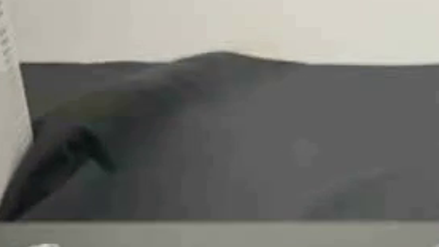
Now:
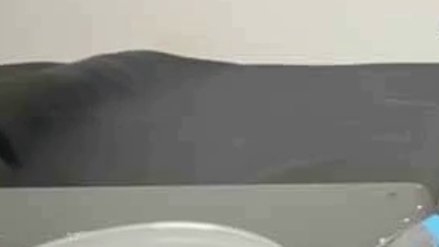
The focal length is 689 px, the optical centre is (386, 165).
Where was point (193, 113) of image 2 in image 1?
[267, 123]
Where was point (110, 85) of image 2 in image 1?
[191, 91]
